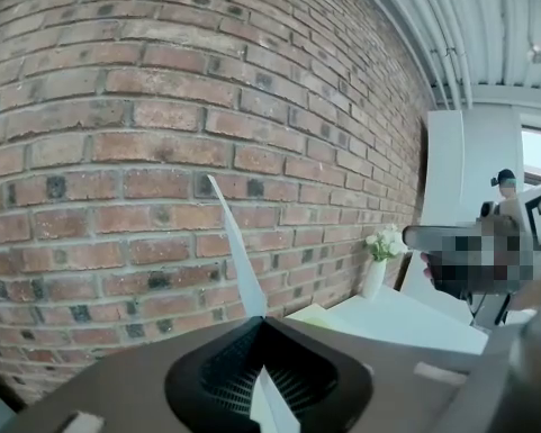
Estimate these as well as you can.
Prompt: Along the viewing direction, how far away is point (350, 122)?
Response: Roughly 48.6cm

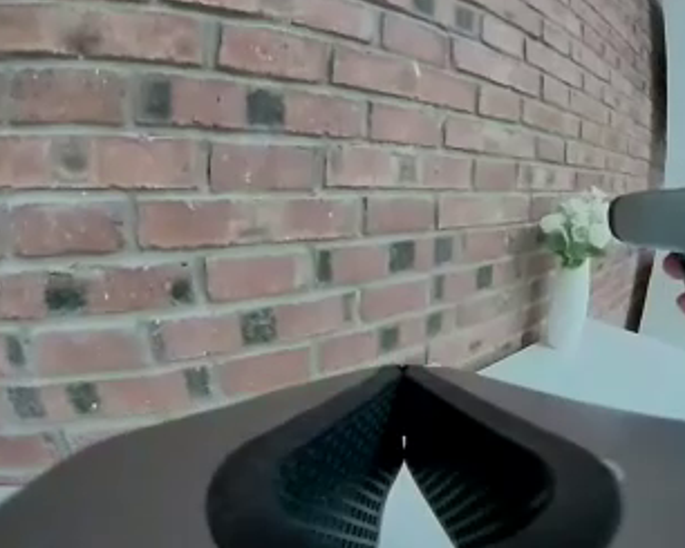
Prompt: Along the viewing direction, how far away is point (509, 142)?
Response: Roughly 48.1cm

